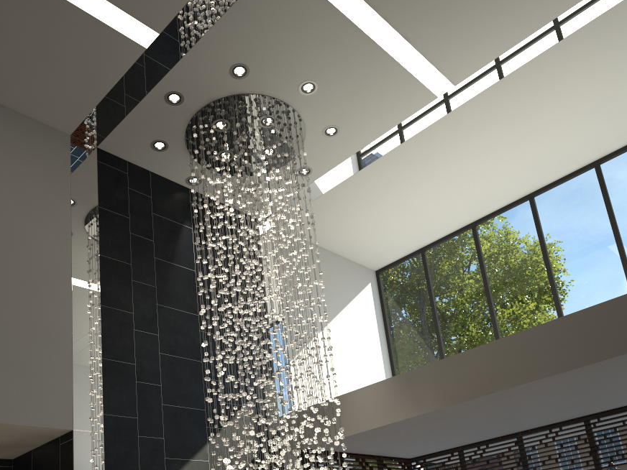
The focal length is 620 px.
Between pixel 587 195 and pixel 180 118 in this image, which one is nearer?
pixel 180 118

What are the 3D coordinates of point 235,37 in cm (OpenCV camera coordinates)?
(-69, -169, 607)

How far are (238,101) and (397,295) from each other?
440 centimetres

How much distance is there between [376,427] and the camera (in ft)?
21.5

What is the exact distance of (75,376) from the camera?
5.50m

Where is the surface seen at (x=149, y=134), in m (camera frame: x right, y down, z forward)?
(-1.72, -1.02, 6.96)

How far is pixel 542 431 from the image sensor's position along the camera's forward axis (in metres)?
7.56

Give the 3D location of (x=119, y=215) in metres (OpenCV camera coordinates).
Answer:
(-2.06, -0.19, 6.79)

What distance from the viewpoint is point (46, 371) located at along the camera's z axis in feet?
17.4

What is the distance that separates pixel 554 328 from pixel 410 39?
2.97 metres

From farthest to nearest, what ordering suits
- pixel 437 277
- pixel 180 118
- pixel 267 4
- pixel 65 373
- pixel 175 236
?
pixel 437 277 > pixel 175 236 > pixel 180 118 > pixel 267 4 > pixel 65 373

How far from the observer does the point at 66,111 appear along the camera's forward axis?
6.53 metres

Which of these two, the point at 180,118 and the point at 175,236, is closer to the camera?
the point at 180,118

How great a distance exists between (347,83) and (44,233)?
3291 mm

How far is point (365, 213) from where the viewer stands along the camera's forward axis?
880 cm

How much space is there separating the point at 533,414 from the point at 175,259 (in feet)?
14.6

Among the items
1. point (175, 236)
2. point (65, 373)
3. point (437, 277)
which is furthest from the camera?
point (437, 277)

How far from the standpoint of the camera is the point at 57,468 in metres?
5.23

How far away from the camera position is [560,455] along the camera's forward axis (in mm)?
7312

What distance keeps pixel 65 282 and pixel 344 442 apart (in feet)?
11.7

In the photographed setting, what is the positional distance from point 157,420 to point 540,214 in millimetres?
5761

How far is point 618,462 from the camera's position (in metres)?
6.91

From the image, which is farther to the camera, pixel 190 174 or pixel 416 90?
pixel 190 174
